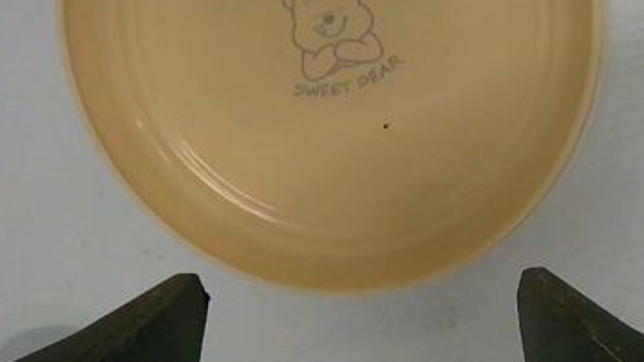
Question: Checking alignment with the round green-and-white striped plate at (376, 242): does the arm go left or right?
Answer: Not in this picture.

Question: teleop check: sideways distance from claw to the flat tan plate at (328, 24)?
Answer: Left: 1.6 centimetres.

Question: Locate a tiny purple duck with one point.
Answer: Not found.

